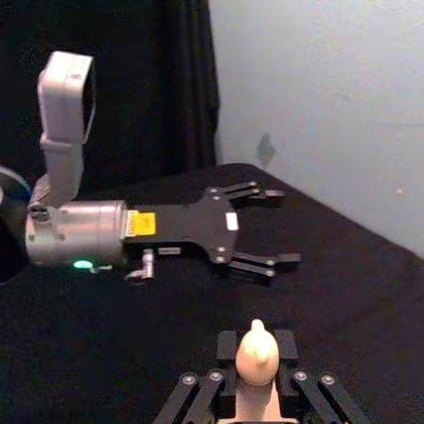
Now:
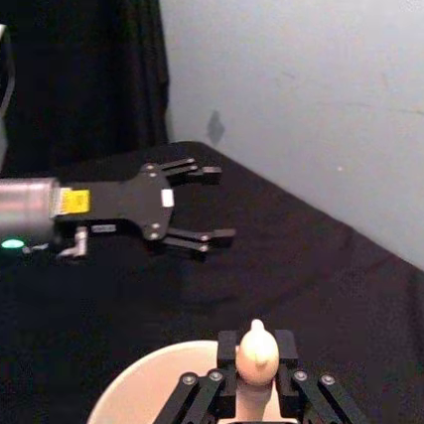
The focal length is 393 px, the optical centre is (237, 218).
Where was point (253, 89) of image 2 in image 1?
[306, 111]
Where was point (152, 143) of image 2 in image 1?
[200, 165]
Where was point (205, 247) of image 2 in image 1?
[271, 272]
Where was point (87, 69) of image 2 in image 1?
[142, 93]
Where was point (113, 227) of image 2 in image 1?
[178, 250]
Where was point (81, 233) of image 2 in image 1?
[149, 256]
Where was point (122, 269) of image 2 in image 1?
[179, 290]
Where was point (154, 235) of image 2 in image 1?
[220, 259]
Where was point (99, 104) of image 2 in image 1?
[152, 127]
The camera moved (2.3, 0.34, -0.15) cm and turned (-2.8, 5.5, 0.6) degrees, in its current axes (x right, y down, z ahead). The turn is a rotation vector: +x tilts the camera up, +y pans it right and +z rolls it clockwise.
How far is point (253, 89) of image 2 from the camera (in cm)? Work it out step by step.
Match in image 1: (306, 111)
Lens distortion: small
Without the rotation = (306, 111) rotated by (2.8, -5.5, -0.6) degrees = (267, 91)
Parallax in x = 267 - 253 = 14 px
Pixels from centre = 267 - 237 = 30 px
Depth = (focal length * move right - pixels from centre * move ahead) / parallax = (393 * 2.3 - 30 * (-0.15)) / 14 = (903.9 - (-4.5)) / 14 = 908.4 / 14 = 64.9 cm
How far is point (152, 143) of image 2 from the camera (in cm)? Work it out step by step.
Match in image 1: (200, 165)
Lens distortion: small
Without the rotation = (200, 165) rotated by (2.8, -5.5, -0.6) degrees = (160, 145)
Parallax in x = 160 - 152 = 8 px, too small to triangulate
Depth ≈ 94.6 cm
